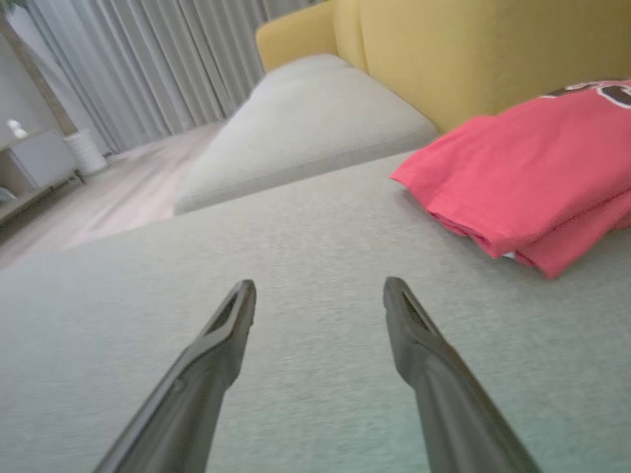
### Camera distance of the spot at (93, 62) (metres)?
3.29 metres, roughly.

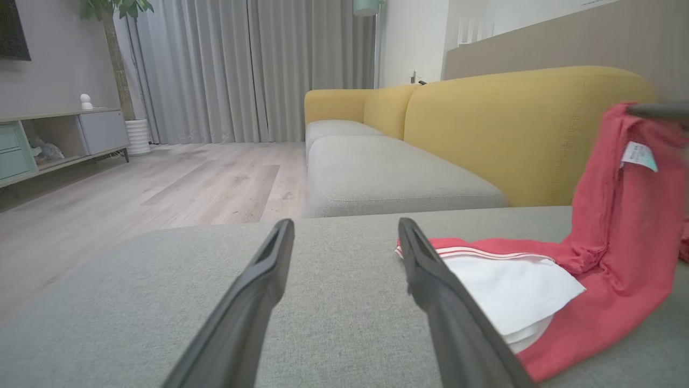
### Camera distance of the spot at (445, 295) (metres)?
0.07 metres, roughly.

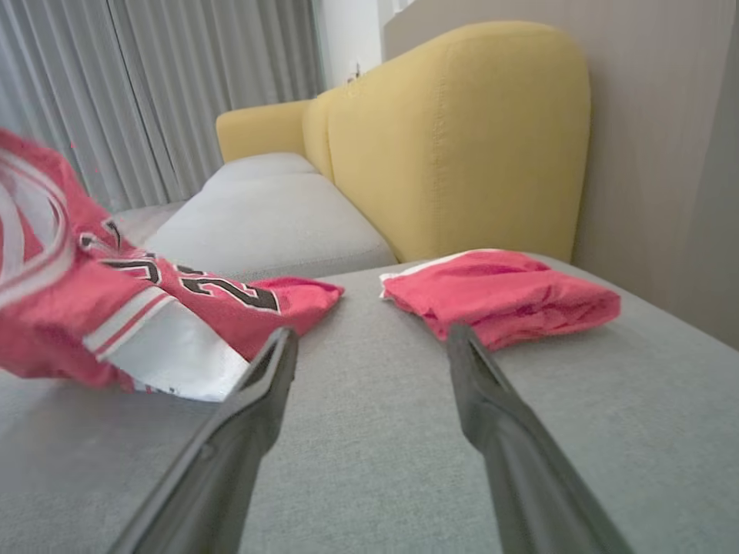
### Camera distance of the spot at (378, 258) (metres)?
0.73 metres, roughly.

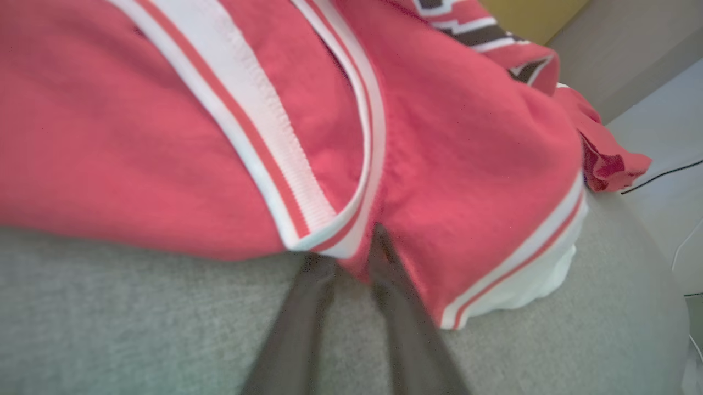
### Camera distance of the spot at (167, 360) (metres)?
0.07 metres, roughly.

